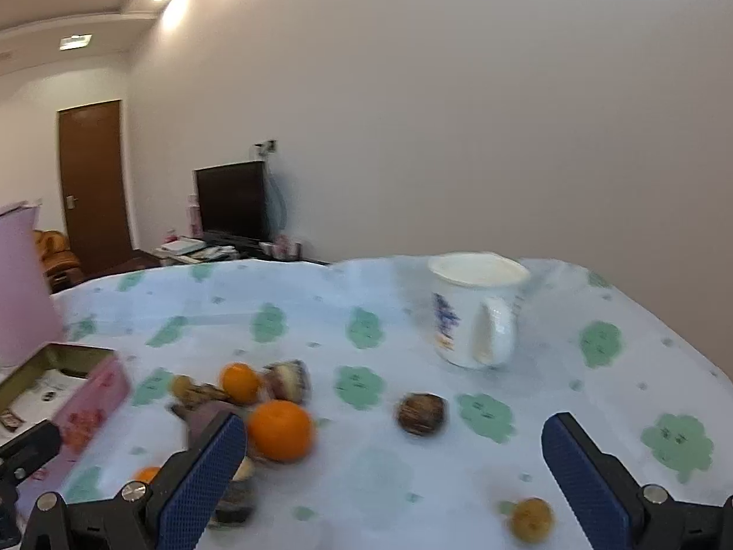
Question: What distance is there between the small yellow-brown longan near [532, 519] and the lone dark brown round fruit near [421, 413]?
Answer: 11.9 cm

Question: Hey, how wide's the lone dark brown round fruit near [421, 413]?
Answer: 4.0 cm

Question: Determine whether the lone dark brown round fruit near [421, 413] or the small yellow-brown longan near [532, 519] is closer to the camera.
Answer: the small yellow-brown longan

